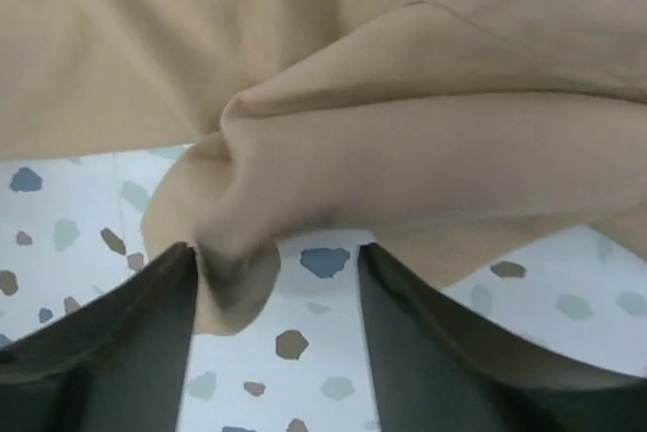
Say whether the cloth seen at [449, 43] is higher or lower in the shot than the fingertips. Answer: In the shot, the cloth seen at [449, 43] appears higher than the fingertips.
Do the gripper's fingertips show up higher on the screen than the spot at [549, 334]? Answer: Yes.
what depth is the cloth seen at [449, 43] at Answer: It's about 13.0 cm away.
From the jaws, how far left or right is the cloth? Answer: 4.0 cm right or so.
